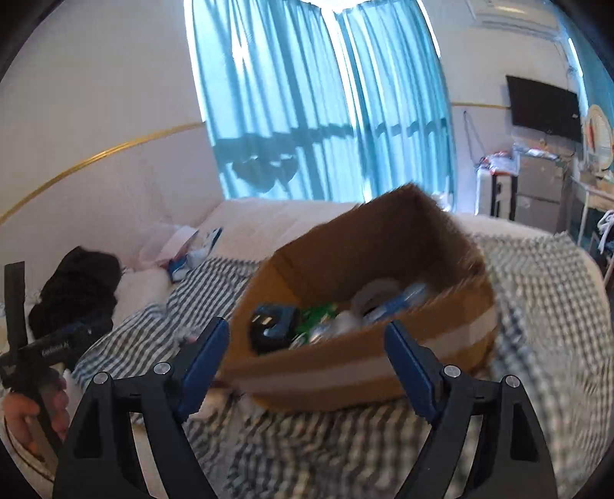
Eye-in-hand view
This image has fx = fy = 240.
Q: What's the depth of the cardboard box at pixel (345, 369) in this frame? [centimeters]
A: About 17.7 centimeters
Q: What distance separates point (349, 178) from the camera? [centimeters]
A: About 209.9 centimeters
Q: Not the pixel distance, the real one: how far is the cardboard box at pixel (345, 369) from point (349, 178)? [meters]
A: About 2.127 meters
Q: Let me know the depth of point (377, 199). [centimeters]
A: About 32.7 centimeters
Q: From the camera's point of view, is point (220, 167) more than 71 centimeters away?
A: Yes
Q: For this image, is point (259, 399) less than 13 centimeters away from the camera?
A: No
